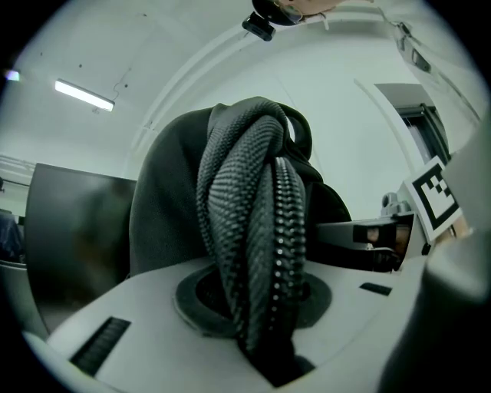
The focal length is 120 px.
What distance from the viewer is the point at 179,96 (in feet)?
3.871

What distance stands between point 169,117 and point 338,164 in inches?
99.12

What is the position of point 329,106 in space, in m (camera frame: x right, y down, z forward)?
(0.506, -0.543, 0.511)

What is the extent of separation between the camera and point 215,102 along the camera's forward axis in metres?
1.102

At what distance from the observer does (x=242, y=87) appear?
36.17 inches

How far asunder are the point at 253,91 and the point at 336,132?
0.820m

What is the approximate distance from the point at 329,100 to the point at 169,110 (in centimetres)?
212.5

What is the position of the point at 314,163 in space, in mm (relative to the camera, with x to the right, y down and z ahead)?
(349, -165, 537)

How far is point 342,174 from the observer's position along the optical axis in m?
0.465

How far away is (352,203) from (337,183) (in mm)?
119

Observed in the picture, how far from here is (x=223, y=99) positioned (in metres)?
1.035

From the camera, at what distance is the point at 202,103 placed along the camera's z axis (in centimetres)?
126.6

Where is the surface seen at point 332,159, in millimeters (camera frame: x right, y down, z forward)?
(432, -182, 495)

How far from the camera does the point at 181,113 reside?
159.9cm

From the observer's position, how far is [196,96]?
4.742 feet

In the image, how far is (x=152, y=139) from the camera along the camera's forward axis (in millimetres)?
1834
